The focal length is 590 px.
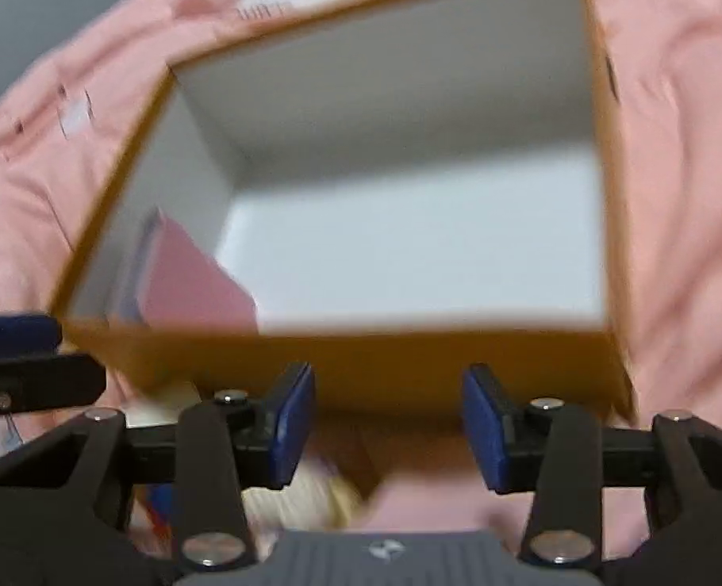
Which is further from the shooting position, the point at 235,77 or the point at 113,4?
the point at 113,4

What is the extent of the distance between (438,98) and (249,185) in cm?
17.0

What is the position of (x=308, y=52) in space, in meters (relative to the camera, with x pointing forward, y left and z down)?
(0.360, 0.035, -0.153)

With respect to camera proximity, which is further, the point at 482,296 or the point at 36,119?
the point at 36,119

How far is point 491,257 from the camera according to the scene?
12.90 inches

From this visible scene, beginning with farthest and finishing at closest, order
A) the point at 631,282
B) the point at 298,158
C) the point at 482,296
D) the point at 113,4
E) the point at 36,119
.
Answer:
the point at 113,4 → the point at 36,119 → the point at 298,158 → the point at 482,296 → the point at 631,282

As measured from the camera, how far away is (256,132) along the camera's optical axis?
444mm

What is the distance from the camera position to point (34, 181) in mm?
394

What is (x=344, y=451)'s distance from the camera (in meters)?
0.30

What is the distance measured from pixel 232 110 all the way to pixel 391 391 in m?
0.27

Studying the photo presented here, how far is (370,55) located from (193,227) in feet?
0.58

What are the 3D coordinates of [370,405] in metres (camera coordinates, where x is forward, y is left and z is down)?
(0.272, -0.004, 0.052)

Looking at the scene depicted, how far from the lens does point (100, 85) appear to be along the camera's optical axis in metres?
0.58

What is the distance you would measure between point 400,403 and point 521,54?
21.5cm

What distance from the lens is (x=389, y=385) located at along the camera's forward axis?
0.792 feet

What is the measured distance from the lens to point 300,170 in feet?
1.45

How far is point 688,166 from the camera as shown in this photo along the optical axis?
0.28m

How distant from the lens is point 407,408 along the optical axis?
26.6 centimetres

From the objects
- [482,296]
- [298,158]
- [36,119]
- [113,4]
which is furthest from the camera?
[113,4]

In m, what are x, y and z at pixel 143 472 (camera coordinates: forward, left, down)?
(0.088, 0.035, 0.029)

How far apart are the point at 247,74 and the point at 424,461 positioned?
27.8 centimetres

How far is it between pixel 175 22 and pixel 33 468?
0.64 meters

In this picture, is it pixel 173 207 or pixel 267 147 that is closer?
pixel 173 207
